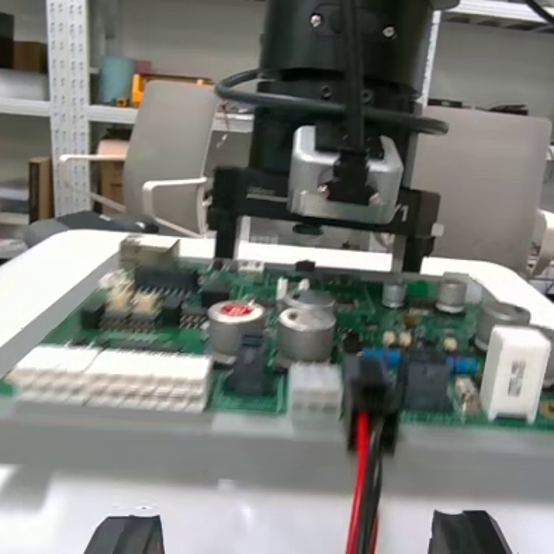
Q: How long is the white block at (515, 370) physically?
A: Probably 2.5 centimetres.
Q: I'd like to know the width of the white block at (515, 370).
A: It's about 1.6 centimetres across.
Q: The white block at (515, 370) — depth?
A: 15.6 centimetres or so.
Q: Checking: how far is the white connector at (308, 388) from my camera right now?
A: About 15.1 centimetres.
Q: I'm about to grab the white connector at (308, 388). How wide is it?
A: Approximately 1.5 centimetres.
